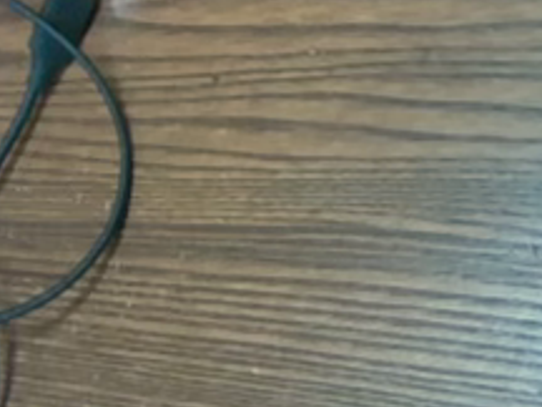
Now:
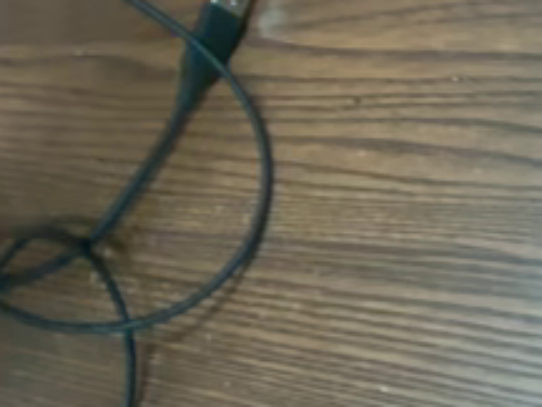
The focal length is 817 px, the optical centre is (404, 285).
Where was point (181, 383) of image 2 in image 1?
[48, 379]
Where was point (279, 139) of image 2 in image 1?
[138, 121]
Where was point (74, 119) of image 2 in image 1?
out of view
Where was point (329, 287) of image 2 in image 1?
[196, 271]
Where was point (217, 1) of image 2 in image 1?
out of view
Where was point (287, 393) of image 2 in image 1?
[157, 382]
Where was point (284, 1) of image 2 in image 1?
out of view
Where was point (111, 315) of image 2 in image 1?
out of view
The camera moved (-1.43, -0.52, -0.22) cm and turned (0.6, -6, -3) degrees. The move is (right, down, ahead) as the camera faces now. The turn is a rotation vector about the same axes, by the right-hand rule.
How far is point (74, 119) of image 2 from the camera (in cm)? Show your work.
In image 1: out of view, so can't triangulate
Depth by eye ≈ 32.7 cm
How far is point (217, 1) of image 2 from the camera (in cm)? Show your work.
In image 1: out of view, so can't triangulate
Depth by eye ≈ 29.5 cm
